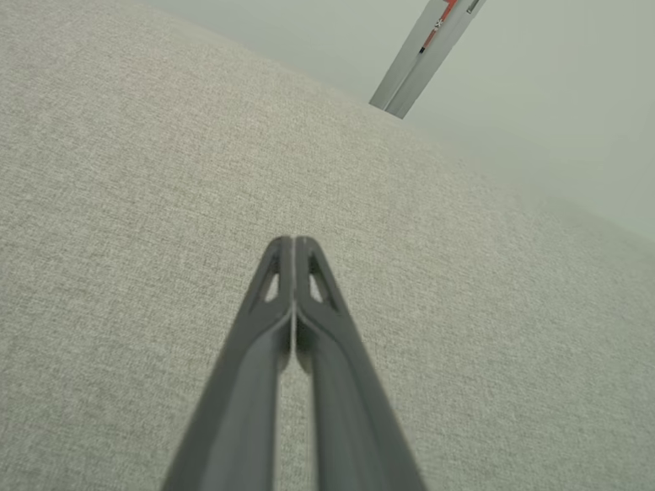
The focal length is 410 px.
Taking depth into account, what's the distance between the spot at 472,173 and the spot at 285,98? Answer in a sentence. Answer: Measured in 3D, the distance from the spot at 472,173 to the spot at 285,98 is 20.7 cm.
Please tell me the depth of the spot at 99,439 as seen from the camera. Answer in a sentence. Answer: The spot at 99,439 appears at a camera distance of 13.6 cm.
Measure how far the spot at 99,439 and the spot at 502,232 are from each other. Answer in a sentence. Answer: The segment joining the spot at 99,439 and the spot at 502,232 has a length of 32.6 cm.
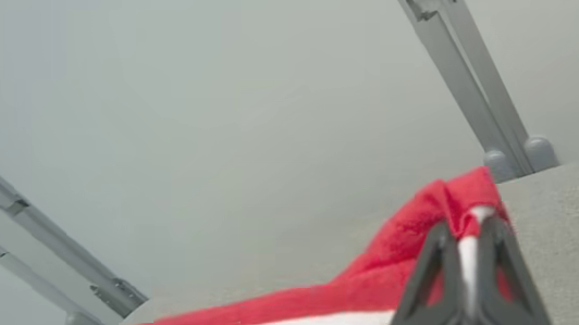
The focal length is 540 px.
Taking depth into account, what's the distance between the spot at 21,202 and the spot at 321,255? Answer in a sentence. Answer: Measured in 3D, the distance from the spot at 21,202 to the spot at 321,255 is 95.2 cm.
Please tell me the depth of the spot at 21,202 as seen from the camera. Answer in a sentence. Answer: The spot at 21,202 appears at a camera distance of 132.8 cm.
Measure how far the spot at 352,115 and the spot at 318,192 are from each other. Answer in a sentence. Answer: The segment joining the spot at 352,115 and the spot at 318,192 has a length of 18.9 cm.
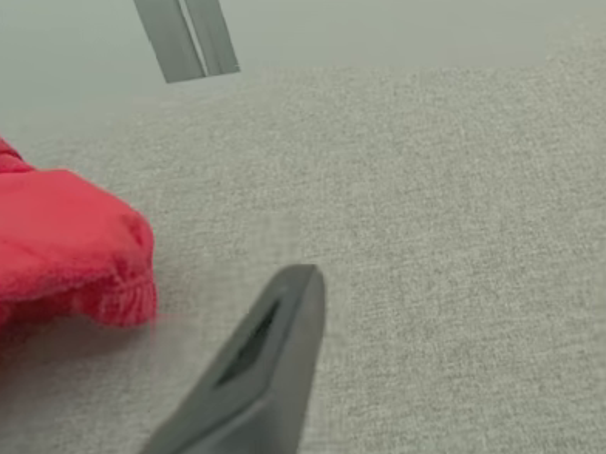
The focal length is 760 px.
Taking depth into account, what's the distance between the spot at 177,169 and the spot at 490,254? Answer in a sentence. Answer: Measured in 3D, the distance from the spot at 177,169 to the spot at 490,254 is 16.1 cm.
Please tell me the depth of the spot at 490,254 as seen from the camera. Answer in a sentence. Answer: The spot at 490,254 appears at a camera distance of 25.9 cm.
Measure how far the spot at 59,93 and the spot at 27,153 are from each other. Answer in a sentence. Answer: The segment joining the spot at 59,93 and the spot at 27,153 has a length of 42.3 cm.
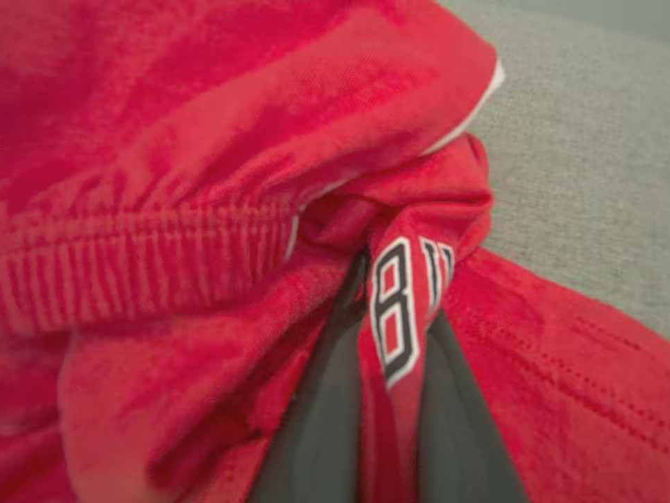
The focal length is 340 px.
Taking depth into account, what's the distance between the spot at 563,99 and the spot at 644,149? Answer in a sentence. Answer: Measured in 3D, the distance from the spot at 563,99 to the spot at 644,149 is 4.3 cm.
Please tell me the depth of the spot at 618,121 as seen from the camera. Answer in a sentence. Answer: The spot at 618,121 appears at a camera distance of 13.9 cm.
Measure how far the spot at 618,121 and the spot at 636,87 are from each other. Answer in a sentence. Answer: The segment joining the spot at 618,121 and the spot at 636,87 has a length of 3.2 cm.
